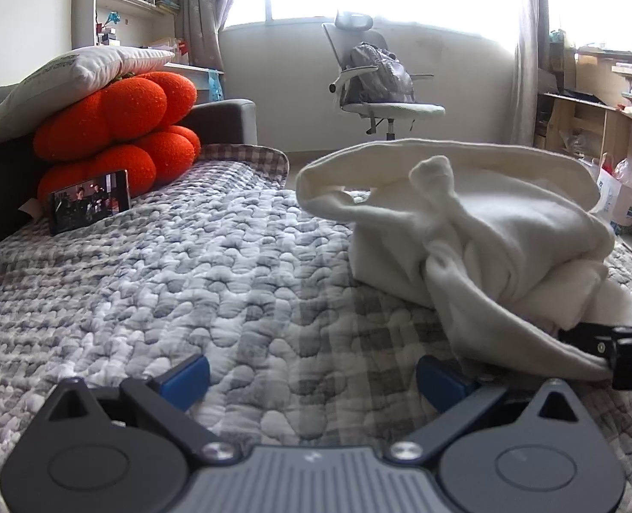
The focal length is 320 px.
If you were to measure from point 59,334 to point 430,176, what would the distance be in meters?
0.284

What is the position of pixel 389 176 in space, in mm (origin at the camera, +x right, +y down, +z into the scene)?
(44, -48, 187)

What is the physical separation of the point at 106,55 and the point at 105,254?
0.399 meters

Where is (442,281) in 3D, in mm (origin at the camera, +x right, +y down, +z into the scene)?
(48, 9, 114)

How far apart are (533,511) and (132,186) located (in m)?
0.581

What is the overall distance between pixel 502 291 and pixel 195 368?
0.131 meters

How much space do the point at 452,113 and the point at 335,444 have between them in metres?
2.493

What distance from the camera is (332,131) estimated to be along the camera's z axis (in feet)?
7.097

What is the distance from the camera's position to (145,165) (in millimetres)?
483

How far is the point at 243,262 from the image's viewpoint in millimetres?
244

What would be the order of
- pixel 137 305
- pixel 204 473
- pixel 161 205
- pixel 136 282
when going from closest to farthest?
pixel 204 473 → pixel 137 305 → pixel 136 282 → pixel 161 205

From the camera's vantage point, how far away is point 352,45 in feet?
5.201

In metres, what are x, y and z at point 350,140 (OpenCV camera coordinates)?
(0.249, -0.837, 2.197)

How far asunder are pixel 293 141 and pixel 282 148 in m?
0.097

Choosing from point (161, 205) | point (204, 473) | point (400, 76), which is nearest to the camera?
point (204, 473)

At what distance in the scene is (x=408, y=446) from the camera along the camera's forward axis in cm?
5.8

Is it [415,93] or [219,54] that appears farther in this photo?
[415,93]

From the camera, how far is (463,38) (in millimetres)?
1798

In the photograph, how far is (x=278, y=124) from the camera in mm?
2127

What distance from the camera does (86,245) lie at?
33.1 cm

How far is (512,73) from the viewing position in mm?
1872

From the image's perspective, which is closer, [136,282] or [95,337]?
[95,337]

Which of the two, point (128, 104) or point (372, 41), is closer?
point (128, 104)
